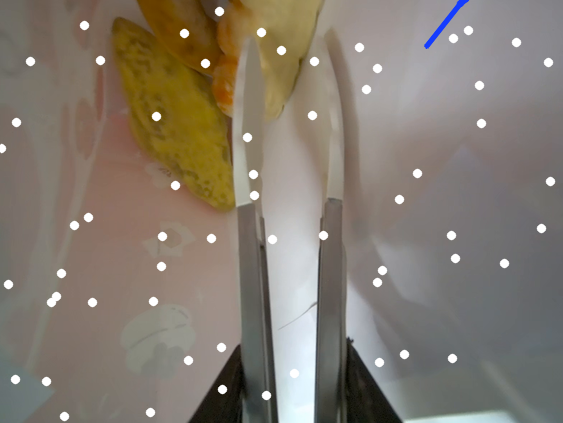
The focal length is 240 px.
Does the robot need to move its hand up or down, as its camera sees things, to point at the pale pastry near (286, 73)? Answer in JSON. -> {"result": "up"}
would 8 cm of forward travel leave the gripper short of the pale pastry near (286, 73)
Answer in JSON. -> {"result": true}
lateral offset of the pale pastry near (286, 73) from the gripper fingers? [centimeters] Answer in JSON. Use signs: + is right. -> {"right_cm": -0.4}
